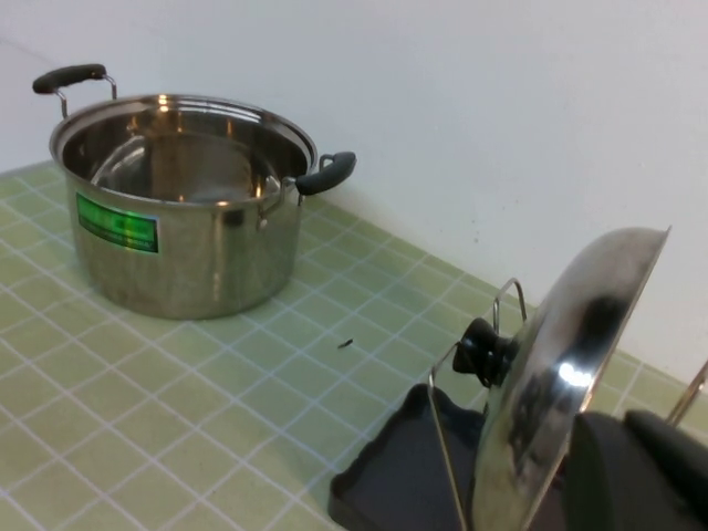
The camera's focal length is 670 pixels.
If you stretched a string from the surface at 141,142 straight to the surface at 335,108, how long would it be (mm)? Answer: 213mm
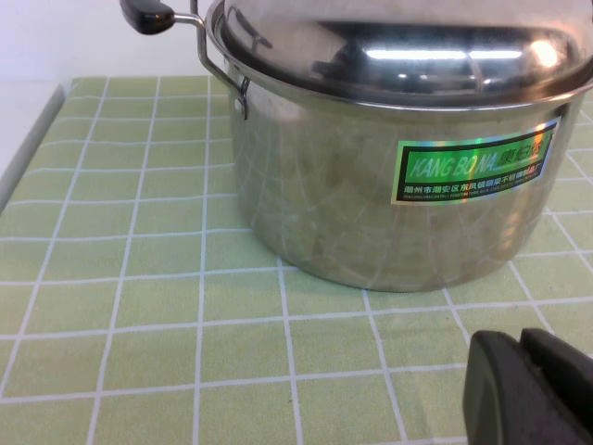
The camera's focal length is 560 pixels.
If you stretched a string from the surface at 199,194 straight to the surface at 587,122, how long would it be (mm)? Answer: 365mm
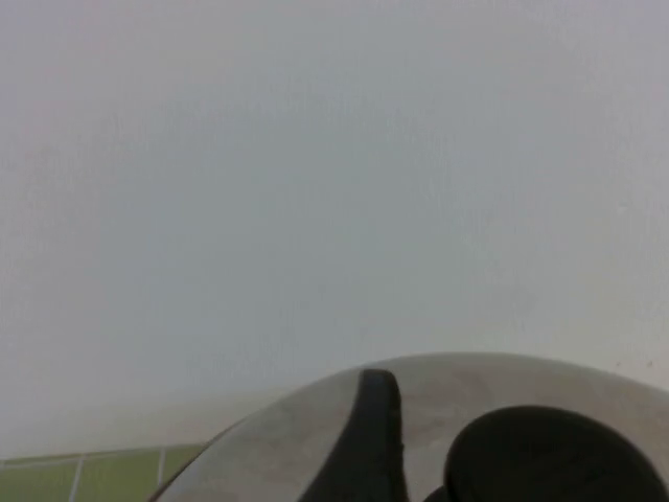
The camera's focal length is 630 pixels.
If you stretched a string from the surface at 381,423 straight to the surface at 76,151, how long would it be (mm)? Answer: 261mm
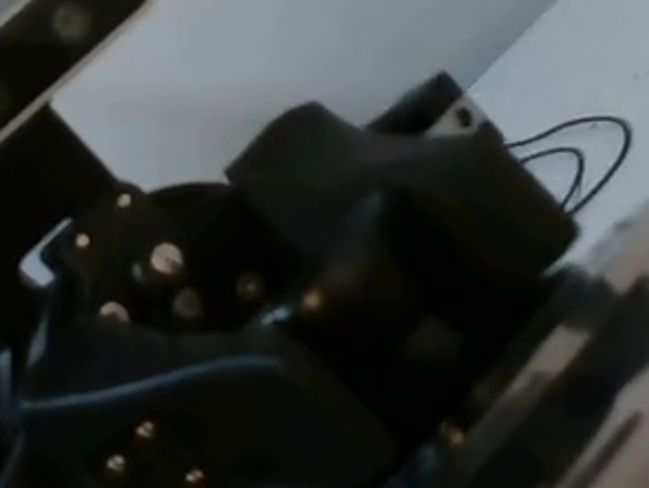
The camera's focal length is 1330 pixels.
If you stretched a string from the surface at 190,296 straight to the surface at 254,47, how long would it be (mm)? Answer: 912mm
